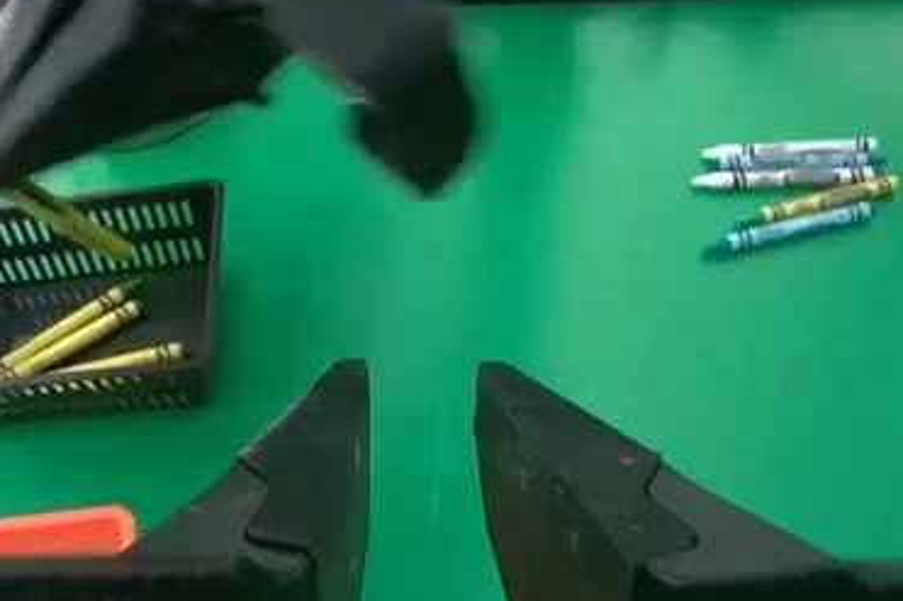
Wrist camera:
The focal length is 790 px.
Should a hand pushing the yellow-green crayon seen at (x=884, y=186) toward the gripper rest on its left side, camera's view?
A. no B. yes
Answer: A
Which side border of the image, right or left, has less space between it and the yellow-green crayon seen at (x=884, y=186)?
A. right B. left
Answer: A
